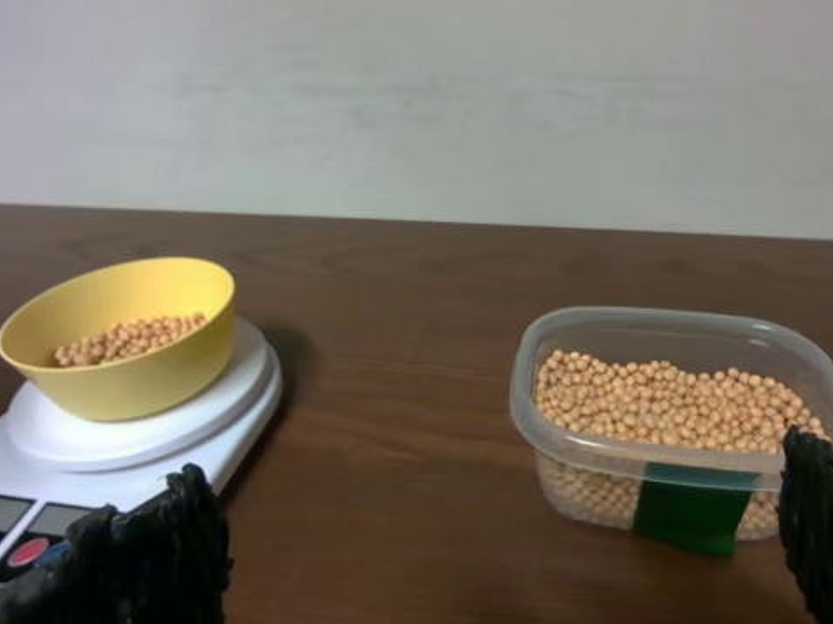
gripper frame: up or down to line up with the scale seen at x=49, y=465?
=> Down.
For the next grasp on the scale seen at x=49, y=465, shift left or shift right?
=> Left.
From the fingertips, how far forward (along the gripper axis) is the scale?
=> 158 millimeters.
